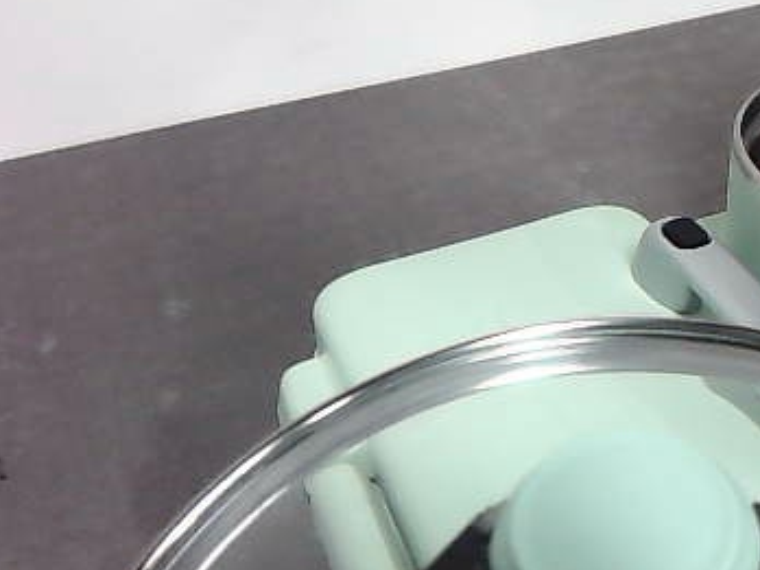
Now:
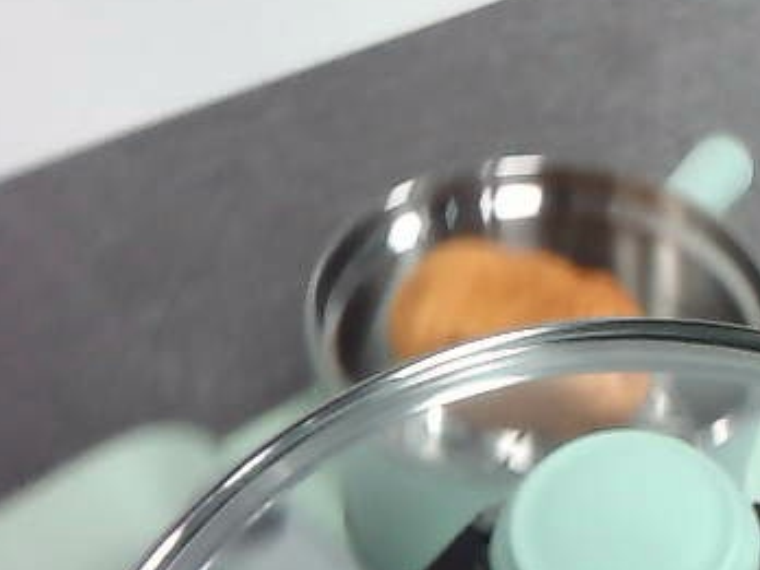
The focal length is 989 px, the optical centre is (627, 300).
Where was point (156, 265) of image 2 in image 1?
[583, 135]
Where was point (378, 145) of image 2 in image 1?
[756, 77]
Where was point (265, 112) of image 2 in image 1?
[670, 41]
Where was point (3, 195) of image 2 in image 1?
[481, 72]
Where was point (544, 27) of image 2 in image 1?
out of view
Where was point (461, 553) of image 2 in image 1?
on the gripper
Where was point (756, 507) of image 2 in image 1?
on the gripper
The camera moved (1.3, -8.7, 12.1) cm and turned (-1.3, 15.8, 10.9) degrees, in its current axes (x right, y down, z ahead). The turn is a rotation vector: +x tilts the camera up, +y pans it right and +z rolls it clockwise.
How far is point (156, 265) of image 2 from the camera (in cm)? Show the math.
Match in image 1: (583, 135)
Lens distortion: small
With the camera's turn undone = (583, 135) rotated by (1.3, -15.8, -10.9) degrees = (264, 141)
Parallax in y = 141 - 265 = -124 px
Pixels from centre = 141 - 300 = -159 px
Depth = (focal length * move down - pixels from centre * move ahead) / parallax = (989 * (-8.7) - (-159) * 12.1) / (-124) = (-8604.3 - (-1923.9)) / (-124) = -6680.4 / (-124) = 53.9 cm
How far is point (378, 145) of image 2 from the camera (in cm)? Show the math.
Match in image 1: (756, 77)
Lens distortion: small
With the camera's turn undone = (756, 77) rotated by (1.3, -15.8, -10.9) degrees = (436, 57)
Parallax in y = 57 - 145 = -88 px
Pixels from centre = 57 - 300 = -243 px
Depth = (focal length * move down - pixels from centre * move ahead) / parallax = (989 * (-8.7) - (-243) * 12.1) / (-88) = (-8604.3 - (-2940.3)) / (-88) = -5664 / (-88) = 64.4 cm
